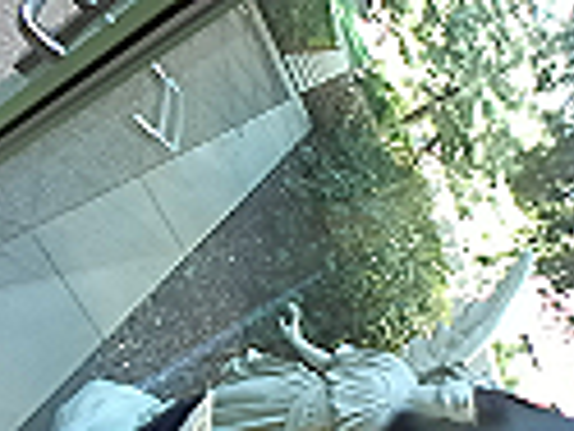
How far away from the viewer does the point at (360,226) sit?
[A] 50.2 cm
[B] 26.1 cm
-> A
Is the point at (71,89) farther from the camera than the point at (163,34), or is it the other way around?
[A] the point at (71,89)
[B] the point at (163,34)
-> A
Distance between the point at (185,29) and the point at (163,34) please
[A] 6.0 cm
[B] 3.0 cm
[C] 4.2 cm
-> B
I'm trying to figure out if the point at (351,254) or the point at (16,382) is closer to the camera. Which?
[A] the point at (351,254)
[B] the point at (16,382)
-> A
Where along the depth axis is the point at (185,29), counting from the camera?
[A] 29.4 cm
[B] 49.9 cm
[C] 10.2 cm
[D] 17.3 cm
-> B
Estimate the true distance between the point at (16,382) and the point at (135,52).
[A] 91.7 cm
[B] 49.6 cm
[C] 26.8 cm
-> A
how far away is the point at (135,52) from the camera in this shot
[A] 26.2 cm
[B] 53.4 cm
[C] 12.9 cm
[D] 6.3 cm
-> B
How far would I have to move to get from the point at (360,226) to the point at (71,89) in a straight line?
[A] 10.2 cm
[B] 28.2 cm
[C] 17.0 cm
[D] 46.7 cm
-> D
